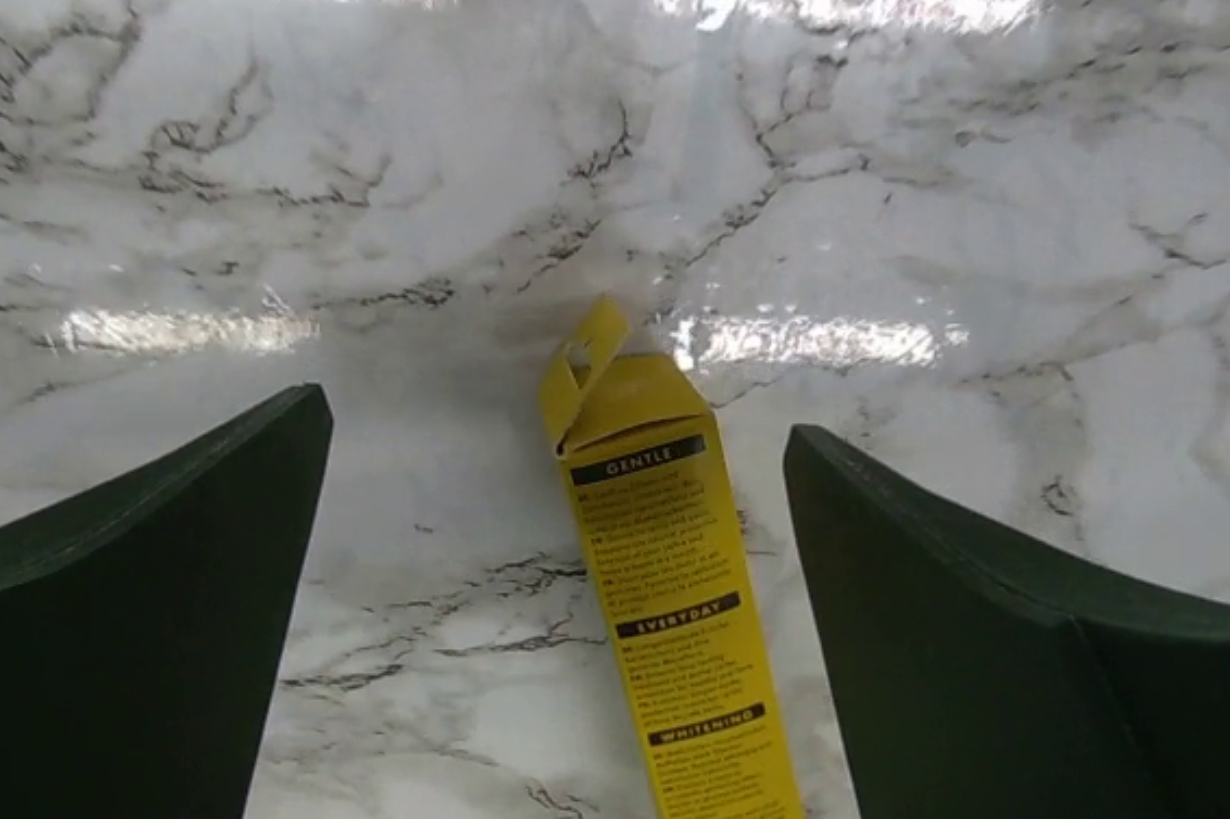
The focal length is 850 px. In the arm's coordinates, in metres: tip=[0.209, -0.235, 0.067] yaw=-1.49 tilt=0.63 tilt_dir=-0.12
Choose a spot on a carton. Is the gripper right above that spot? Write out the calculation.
Carton: pixel (629, 424)
Going straight down, the gripper lands at: (524, 365)
Gap right in the picture ≈ 0.017 m
Gap up in the picture ≈ -0.001 m
Picture right, in the arm's axes = (cos(yaw), sin(yaw)) = (cos(-1.49), sin(-1.49)) = (0.081, -0.997)
Picture up, in the arm's axes = (-sin(yaw), cos(yaw)) = (0.997, 0.081)
Move = gap right × picture right + gap up × picture up = 0.017 × (0.081, -0.997) + (-0.001) × (0.997, 0.081) = (0.000, -0.017) m
Goal = tip + move = (0.209, -0.235) + (0.000, -0.017) = (0.209, -0.252) m
Distance to move = √(0.000² + (-0.017)²) = 0.017 m
Lined up (within 0.02 m)? 0.017 < 0.02, so yes
